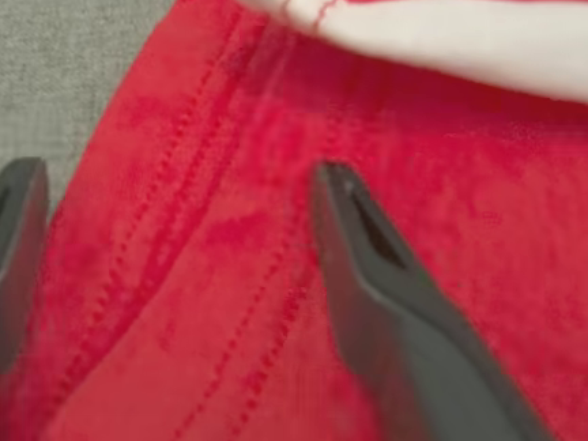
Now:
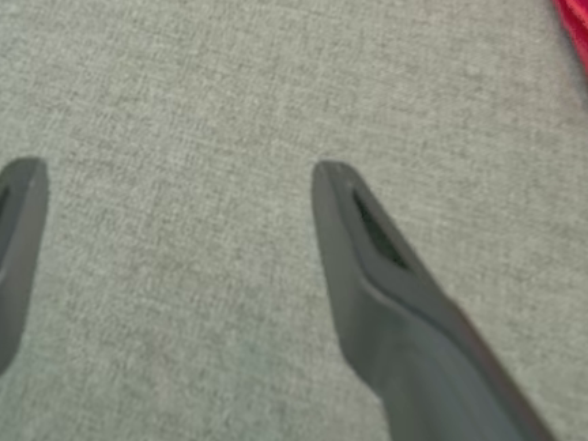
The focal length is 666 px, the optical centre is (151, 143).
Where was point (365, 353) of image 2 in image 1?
on the gripper
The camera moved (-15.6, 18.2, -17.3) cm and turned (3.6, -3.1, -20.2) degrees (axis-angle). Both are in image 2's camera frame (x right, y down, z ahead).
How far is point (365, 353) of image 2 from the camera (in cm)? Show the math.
Same point in image 1: it moves with the camera, so can't triangulate
Estimated depth ~ 8.2 cm
